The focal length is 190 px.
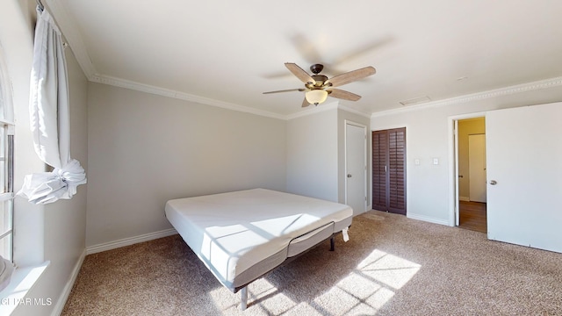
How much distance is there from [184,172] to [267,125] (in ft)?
6.49

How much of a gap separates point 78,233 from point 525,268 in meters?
4.88

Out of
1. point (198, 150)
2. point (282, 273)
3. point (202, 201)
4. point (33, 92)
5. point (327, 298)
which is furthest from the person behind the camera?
point (198, 150)

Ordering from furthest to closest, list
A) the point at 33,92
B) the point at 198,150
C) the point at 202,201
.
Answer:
the point at 198,150
the point at 202,201
the point at 33,92

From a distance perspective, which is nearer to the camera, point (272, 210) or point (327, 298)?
point (327, 298)

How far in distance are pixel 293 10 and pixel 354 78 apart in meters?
0.92

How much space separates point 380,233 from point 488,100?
9.07 ft

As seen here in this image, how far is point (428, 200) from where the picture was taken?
3.75 m

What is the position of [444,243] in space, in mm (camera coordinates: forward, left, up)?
(2734, -2301, -1203)

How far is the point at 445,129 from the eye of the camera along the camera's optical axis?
3.55 metres

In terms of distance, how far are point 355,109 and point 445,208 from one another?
247 cm

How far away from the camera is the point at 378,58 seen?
211cm

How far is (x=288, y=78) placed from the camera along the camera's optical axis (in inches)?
102

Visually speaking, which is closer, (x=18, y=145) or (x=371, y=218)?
(x=18, y=145)

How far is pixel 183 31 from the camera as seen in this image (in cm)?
169

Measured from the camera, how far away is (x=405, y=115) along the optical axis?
4.04 metres

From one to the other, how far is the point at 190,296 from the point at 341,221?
170 cm

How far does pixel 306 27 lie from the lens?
1.63 meters

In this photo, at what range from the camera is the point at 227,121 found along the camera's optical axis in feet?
12.2

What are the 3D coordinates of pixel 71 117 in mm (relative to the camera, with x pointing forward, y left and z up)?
(1777, 1913, 373)

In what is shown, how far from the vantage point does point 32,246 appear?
1243 millimetres

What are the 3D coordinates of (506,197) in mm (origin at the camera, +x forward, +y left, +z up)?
(2816, -3260, -578)
